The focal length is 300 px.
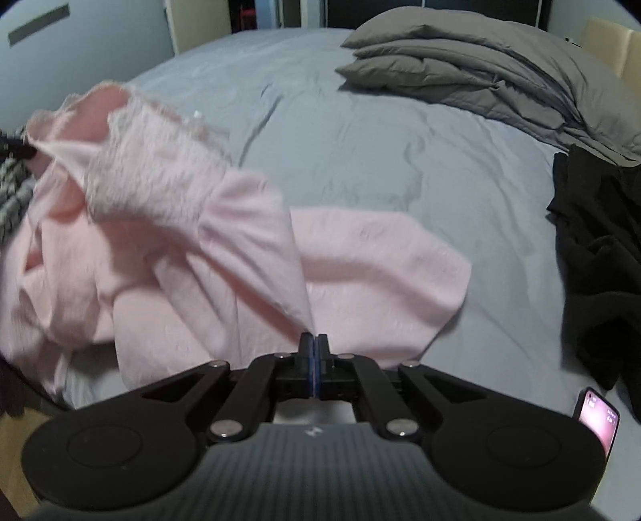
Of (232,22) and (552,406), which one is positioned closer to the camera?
(552,406)

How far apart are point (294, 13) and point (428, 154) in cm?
405.3

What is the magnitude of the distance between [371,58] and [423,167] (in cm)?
33.6

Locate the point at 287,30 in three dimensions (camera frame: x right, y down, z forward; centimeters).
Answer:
(-14.9, -123.5, 117.6)

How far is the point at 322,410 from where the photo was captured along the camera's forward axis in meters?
0.195

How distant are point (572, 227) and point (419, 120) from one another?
0.323 m

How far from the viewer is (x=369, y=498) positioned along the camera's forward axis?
0.121 ft

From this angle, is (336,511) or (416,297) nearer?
(336,511)

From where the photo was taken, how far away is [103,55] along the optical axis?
1.113 metres

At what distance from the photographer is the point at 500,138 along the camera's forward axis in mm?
451

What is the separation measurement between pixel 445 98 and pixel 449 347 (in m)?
0.537

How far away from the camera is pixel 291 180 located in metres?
0.353

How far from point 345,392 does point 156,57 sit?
7.909ft

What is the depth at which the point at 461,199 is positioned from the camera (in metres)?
0.331

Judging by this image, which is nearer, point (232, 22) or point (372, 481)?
point (372, 481)

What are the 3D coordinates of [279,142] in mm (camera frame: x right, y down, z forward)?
(-54, -187, 410)

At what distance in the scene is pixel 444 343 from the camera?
221 millimetres

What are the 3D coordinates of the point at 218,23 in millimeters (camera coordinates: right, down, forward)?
(-866, -2169, 1868)

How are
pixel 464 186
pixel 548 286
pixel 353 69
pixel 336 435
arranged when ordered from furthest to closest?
pixel 353 69 → pixel 464 186 → pixel 548 286 → pixel 336 435

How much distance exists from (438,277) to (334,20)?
8.652ft

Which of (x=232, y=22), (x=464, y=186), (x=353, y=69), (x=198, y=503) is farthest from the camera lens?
(x=232, y=22)

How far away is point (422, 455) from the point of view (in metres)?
0.046

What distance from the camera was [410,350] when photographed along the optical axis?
0.187 metres
